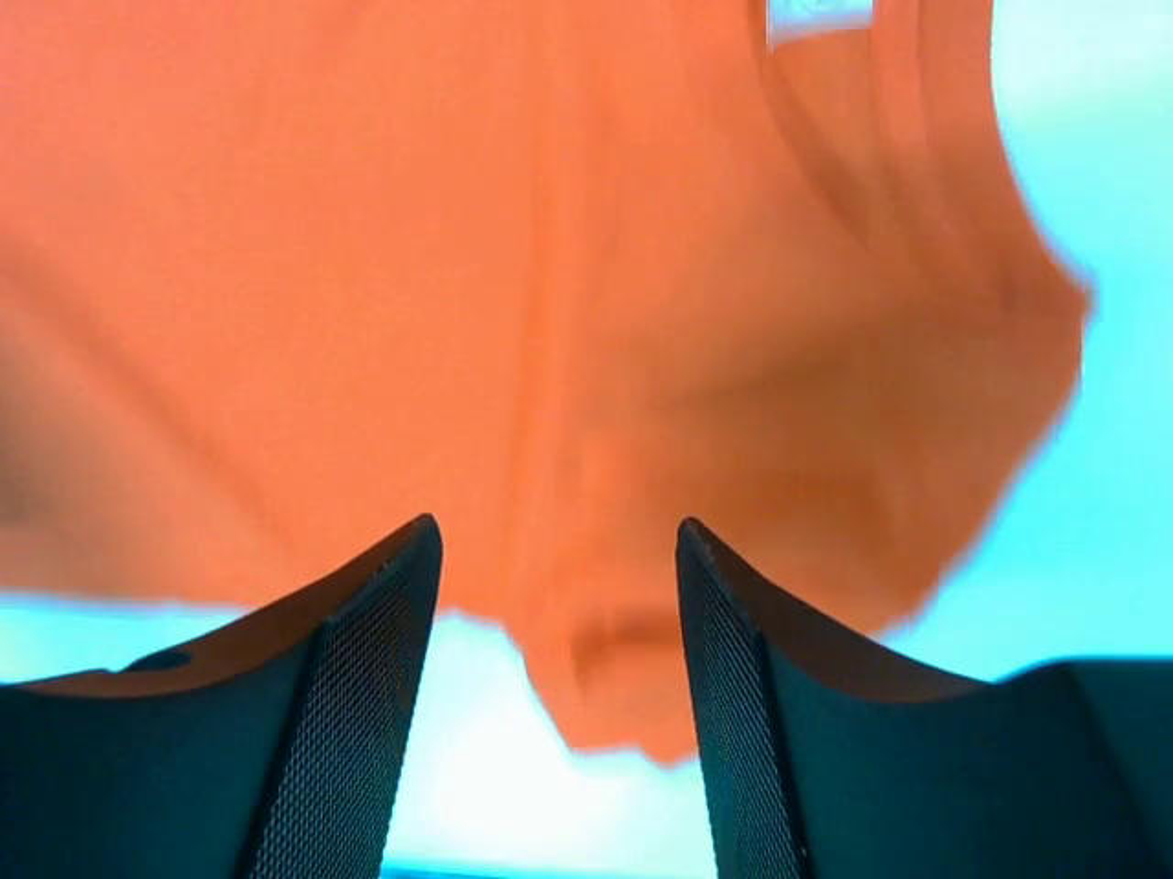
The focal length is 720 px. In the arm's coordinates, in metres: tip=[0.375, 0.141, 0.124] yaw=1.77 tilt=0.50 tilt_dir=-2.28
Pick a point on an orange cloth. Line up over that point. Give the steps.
Orange cloth: pixel (572, 275)
Going straight down, the gripper lands at: (671, 355)
Error right in the picture: about -0.033 m
Error up in the picture: about 0.025 m
Picture right, in the arm's axes = (cos(yaw), sin(yaw)) = (cos(1.77), sin(1.77)) = (-0.198, 0.980)
Picture up, in the arm's axes = (-sin(yaw), cos(yaw)) = (-0.980, -0.198)
Move = error right * picture right + error up * picture up = -0.033 * (-0.198, 0.980) + 0.025 * (-0.980, -0.198) = (-0.018, -0.037) m
Goal = tip + move = (0.375, 0.141) + (-0.018, -0.037) = (0.357, 0.104) m
Distance to move = sqrt((-0.018)^2 + (-0.037)^2) = 0.041 m
Lined up before moving (within 0.02 m)? 0.041 >= 0.02, so no
